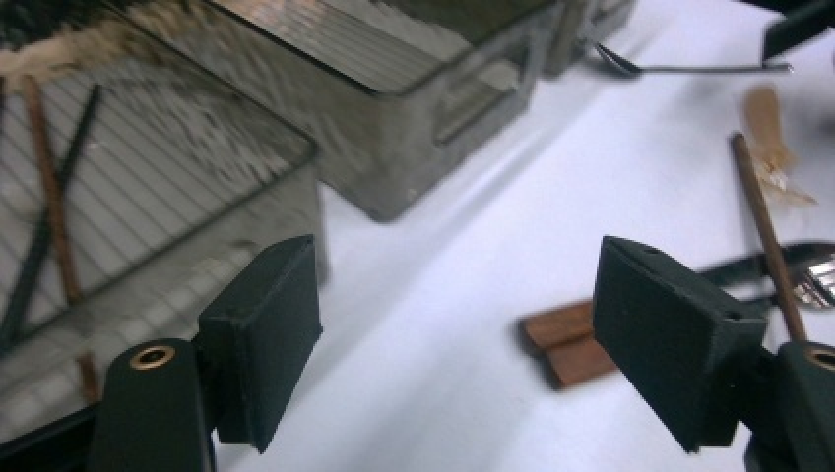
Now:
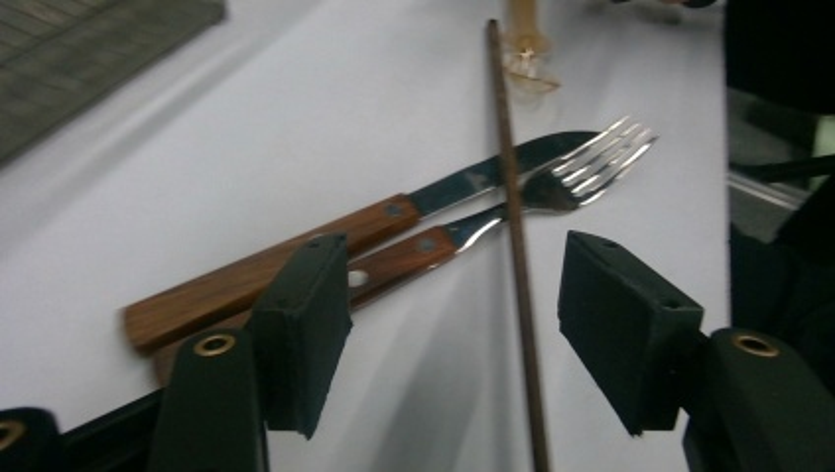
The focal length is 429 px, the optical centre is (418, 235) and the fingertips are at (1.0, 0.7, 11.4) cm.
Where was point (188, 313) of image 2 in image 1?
[567, 332]
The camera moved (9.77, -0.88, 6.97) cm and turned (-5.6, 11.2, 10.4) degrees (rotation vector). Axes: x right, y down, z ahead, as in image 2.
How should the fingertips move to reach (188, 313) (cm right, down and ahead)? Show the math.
Same point in image 1: (567, 332)
Lens distortion: small
Without the rotation = (567, 332) rotated by (5.6, -11.2, -10.4) degrees = (487, 266)
Shift in x = 487 − 188 = 299 px
Pixels from centre = 487 − 418 = 69 px
Depth = (focal length × move right − pixels from centre × move ahead) ÷ shift = (429 × 9.77 − 69 × 6.97) ÷ 299 = (4191.33 − 480.93) ÷ 299 = 3710.4 ÷ 299 = 12.4 cm
Right of the camera = (x − centre x) × depth ÷ focal length = (188 − 418) × 12.4 ÷ 429 = -6.6 cm
Down from the camera = (y − centre y) × depth ÷ focal length = (313 − 235) × 12.4 ÷ 429 = 2.3 cm
Offset = (right, down, depth) − fingertips = (-6.6, 2.3, 12.4) − (1.0, 0.7, 11.4) = (-7.6, 1.6, 1.0) cm
Between the fingers? no
